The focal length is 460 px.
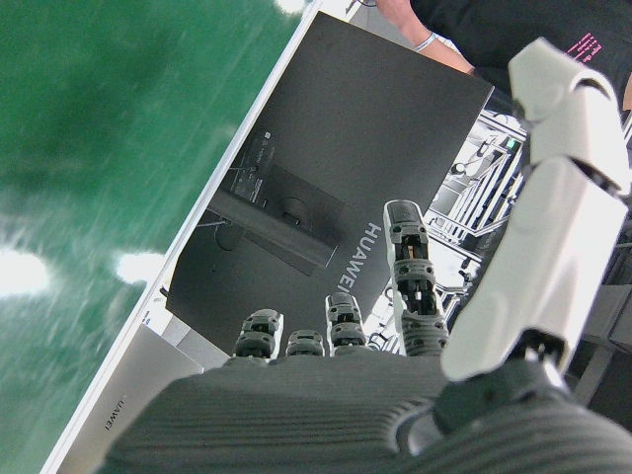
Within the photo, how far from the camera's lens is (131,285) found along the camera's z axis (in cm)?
24.6

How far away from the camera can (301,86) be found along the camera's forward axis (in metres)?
0.627

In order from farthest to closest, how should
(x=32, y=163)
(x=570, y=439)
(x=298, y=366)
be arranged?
(x=32, y=163) → (x=298, y=366) → (x=570, y=439)

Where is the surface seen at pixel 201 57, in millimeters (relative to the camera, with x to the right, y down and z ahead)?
(-51, -81, 203)

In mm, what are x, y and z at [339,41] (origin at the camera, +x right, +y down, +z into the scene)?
(29, -261, 602)

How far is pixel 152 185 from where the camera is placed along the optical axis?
8.57 inches

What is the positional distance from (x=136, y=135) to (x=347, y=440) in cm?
15.9

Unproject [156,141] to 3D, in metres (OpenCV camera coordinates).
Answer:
(-0.071, -0.044, 0.203)

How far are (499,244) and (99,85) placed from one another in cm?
14.1

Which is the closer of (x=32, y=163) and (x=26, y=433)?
(x=32, y=163)

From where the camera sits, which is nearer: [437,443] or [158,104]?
[437,443]

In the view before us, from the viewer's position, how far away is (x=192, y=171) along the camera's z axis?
9.62 inches

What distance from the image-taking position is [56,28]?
0.131 metres

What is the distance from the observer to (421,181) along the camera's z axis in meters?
0.593

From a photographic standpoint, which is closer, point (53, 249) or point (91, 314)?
point (53, 249)

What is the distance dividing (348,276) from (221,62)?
45.8cm

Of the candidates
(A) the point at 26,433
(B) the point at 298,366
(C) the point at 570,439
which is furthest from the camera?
(A) the point at 26,433

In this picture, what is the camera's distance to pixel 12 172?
0.465 ft

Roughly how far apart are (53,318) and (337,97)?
0.492 m

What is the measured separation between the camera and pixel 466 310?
0.266 feet

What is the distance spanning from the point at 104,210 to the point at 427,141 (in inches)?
18.39

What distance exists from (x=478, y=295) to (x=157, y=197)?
18.4 cm

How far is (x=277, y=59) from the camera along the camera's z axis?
0.886 feet
